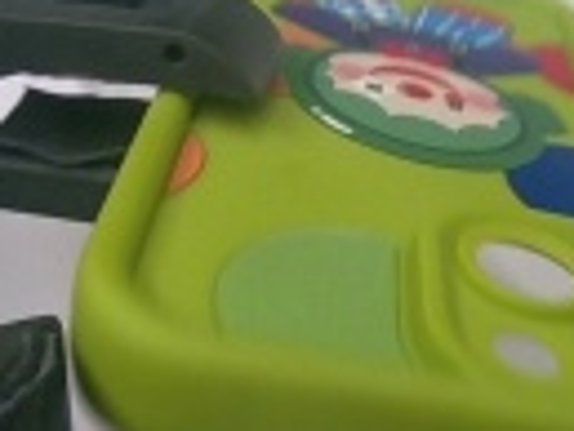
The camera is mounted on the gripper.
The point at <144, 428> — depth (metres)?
0.088 m
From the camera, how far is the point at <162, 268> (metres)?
0.097 m
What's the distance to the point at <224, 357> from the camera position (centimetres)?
8.5 cm
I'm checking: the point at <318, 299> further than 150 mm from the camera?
No
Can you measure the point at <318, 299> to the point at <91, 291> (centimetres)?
2.2 cm
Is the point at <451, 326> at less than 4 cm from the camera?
No
